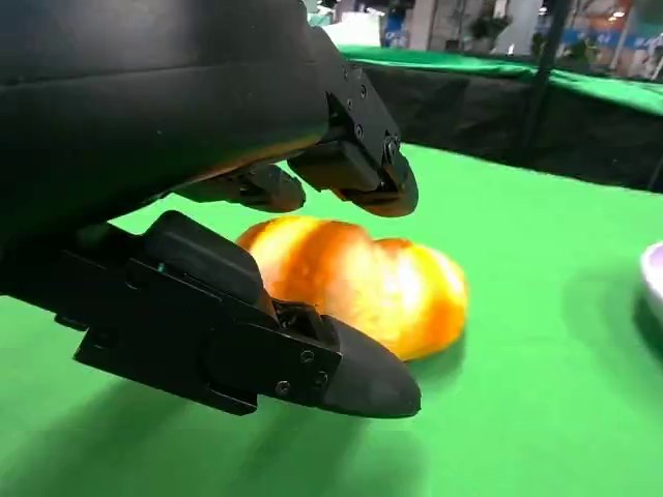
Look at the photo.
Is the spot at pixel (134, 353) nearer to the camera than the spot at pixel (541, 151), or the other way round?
the spot at pixel (134, 353)
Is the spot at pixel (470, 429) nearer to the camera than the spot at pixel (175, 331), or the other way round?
the spot at pixel (175, 331)
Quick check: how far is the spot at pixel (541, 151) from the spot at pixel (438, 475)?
roughly 85.8 centimeters
